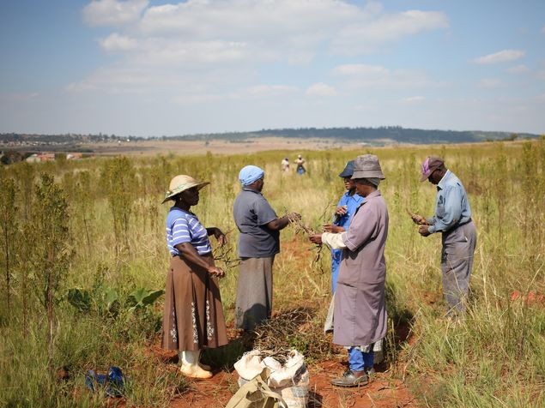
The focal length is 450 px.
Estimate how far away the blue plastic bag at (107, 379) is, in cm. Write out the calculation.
Endpoints: (85, 381), (124, 381)
Physical size: about 32.1 cm
Size in the image = 124 - 85 = 39 px
Depth = focal length * physical size / size in the image = 450 * 32.1 / 39 = 370.4 cm
